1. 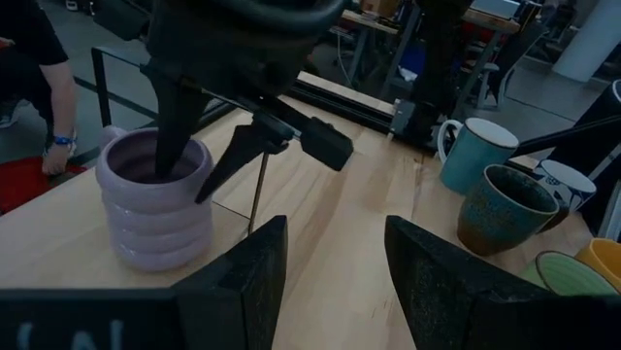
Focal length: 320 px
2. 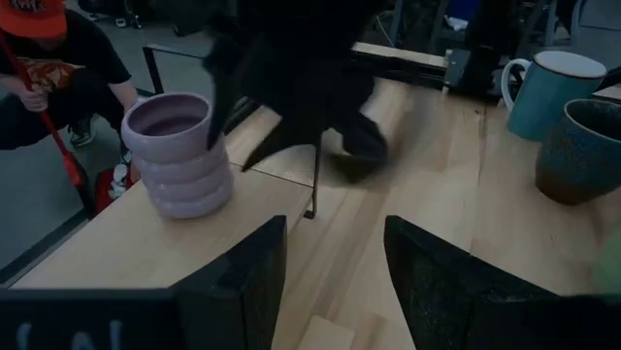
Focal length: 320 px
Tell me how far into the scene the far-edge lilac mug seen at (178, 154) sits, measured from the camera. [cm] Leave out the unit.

27.0

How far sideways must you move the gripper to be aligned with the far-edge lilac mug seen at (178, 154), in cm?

12.6 to the left

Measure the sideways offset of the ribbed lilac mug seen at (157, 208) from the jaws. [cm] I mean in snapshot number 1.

12.4 to the left

